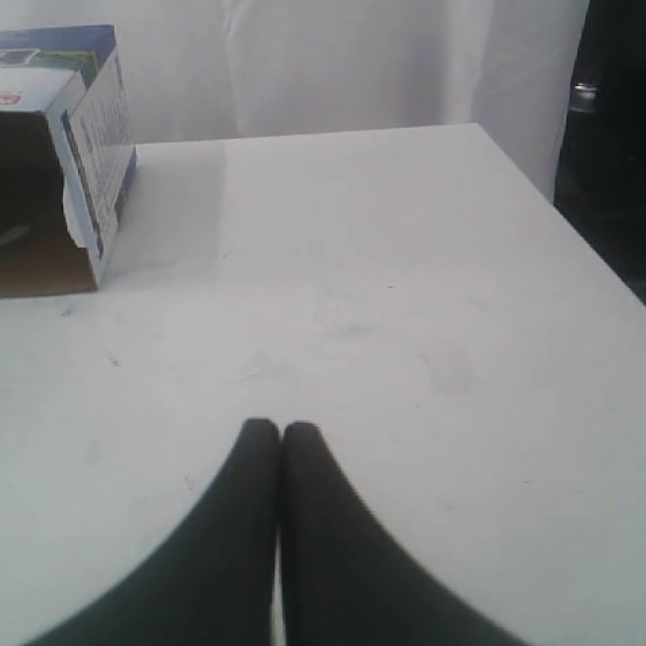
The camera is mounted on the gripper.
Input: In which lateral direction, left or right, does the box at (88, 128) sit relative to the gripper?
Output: left
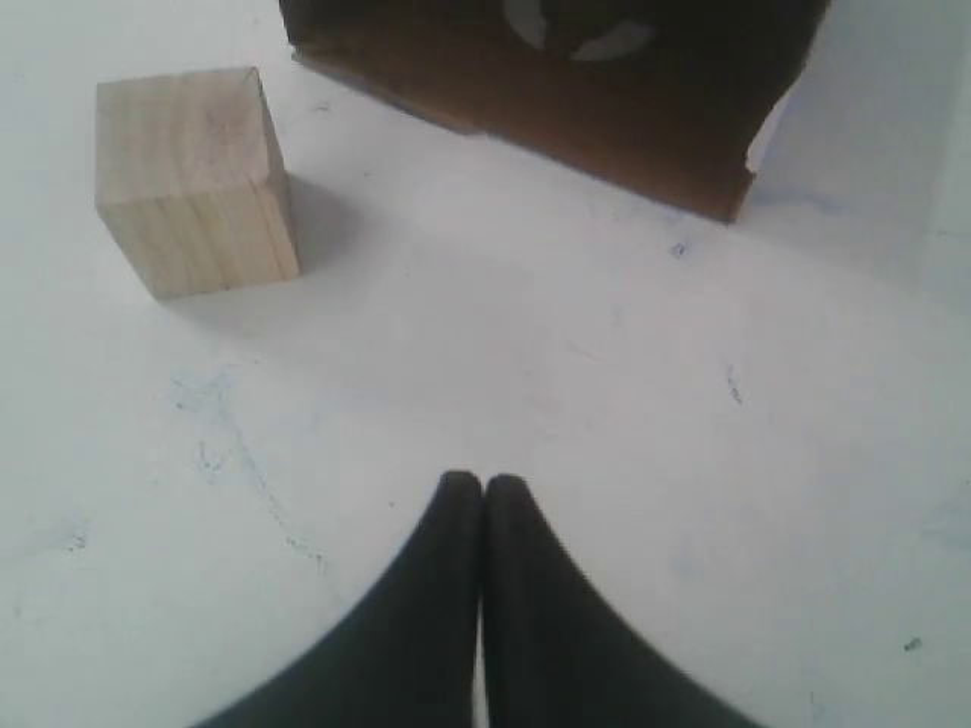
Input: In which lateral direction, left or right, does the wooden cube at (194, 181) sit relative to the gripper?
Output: left
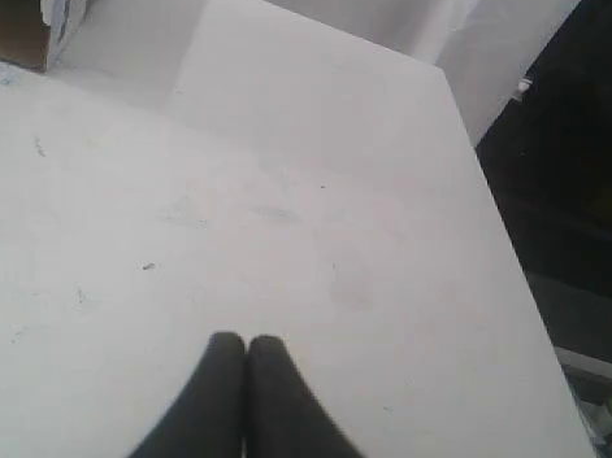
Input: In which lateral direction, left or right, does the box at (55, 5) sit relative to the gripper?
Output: left
